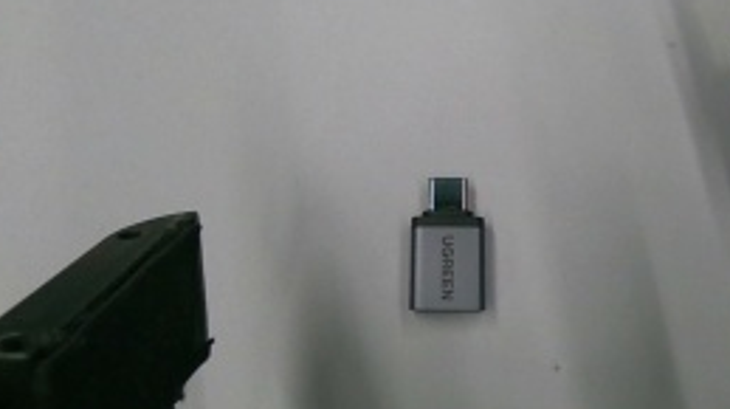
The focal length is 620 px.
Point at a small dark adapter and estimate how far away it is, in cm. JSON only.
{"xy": [446, 229], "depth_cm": 11.9}
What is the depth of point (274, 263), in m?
0.126
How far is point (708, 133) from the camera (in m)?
0.128
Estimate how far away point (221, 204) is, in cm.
12.9
